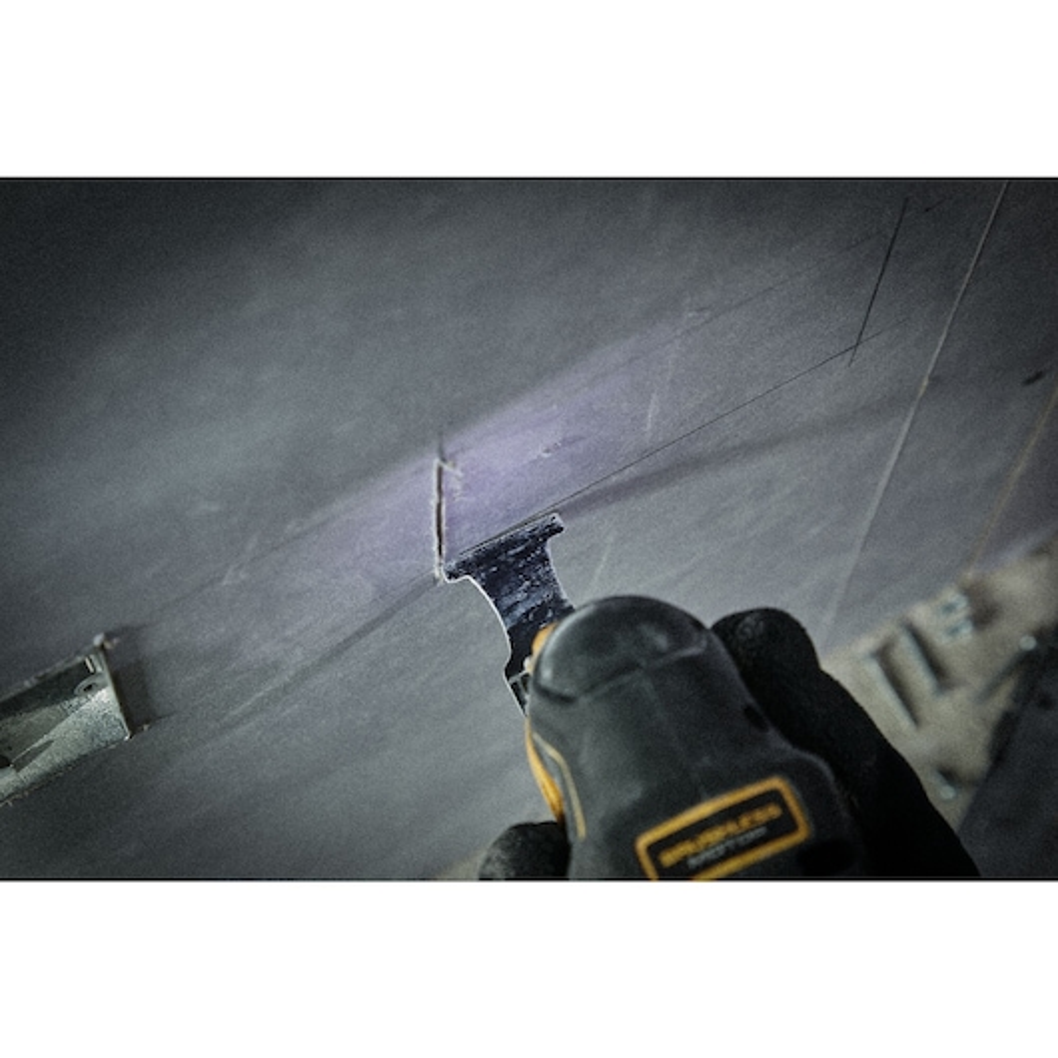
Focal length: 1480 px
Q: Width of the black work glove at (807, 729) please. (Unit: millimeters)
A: 90 millimeters
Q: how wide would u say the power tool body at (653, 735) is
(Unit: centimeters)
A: 7.0 centimeters
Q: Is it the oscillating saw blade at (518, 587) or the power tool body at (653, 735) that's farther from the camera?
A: The oscillating saw blade
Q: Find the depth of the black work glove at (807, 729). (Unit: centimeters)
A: 46.8 centimeters
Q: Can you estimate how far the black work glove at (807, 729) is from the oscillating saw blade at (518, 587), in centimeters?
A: 11.8 centimeters
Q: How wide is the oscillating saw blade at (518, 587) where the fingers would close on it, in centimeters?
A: 4.0 centimeters
